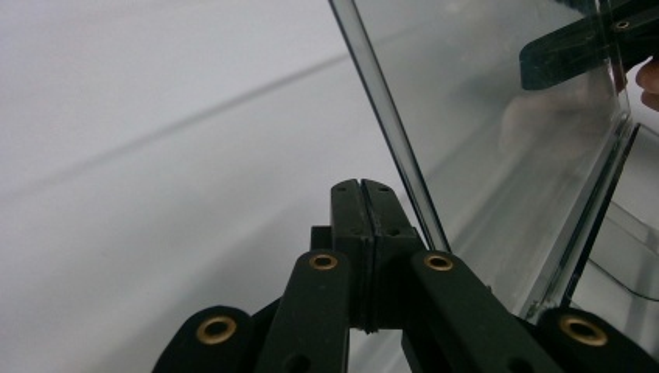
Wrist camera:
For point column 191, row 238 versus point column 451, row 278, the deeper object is point column 191, row 238.
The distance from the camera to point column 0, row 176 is 13.3 centimeters.
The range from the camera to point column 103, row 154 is 14.9 centimeters.
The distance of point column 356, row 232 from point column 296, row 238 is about 7.1 centimeters.
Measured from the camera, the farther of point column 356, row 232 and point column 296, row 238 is point column 296, row 238.
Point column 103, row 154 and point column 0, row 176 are 3.5 centimeters apart.
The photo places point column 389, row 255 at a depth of 7.7 centimeters.
